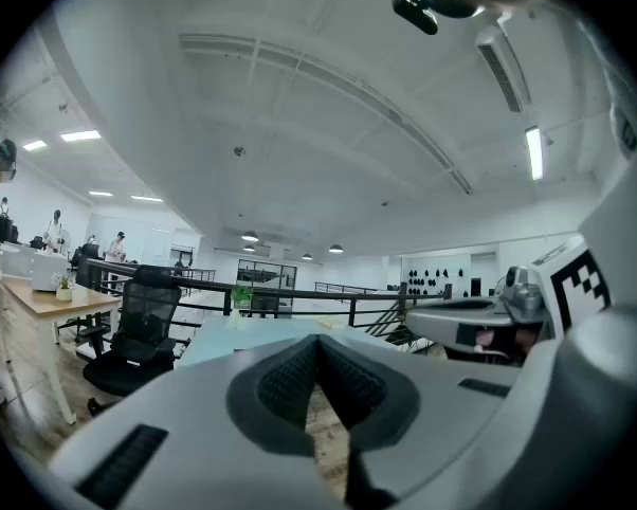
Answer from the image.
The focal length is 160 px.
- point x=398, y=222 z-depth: 14.5 feet.
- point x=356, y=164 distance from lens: 9.7 feet.
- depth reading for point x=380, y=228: 16.2 feet.
